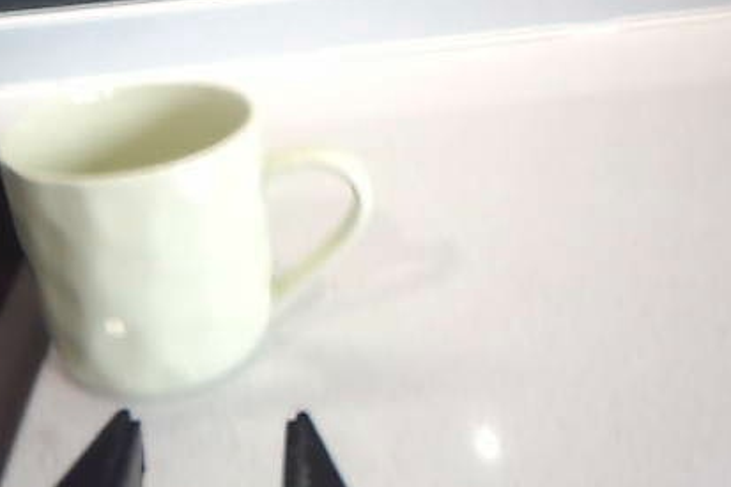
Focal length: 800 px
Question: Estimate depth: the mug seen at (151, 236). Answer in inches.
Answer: 10.1 inches

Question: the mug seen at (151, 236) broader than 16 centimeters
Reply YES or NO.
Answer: NO

